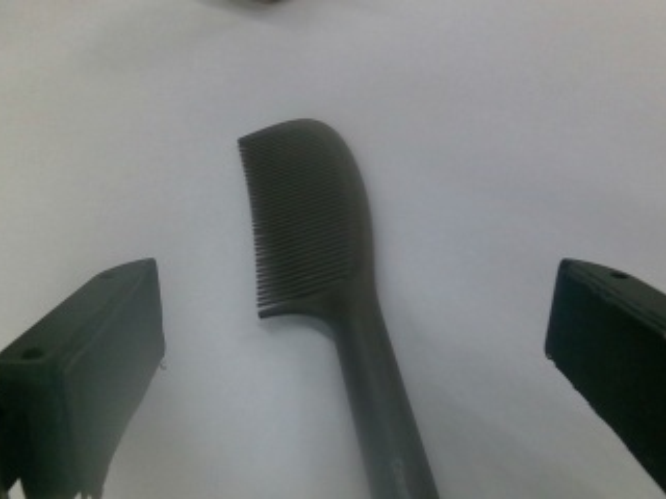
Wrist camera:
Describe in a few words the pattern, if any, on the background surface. Plain whitish, no distinct pattern
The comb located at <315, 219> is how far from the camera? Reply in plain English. It's roughly 7.6 inches from the lens.
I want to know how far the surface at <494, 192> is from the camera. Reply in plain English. Around 7.6 inches.
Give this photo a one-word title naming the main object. Comb
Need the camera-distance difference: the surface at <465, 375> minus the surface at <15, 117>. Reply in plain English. That's about -4.5 inches.
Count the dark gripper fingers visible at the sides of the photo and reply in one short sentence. There are two gripper fingers.
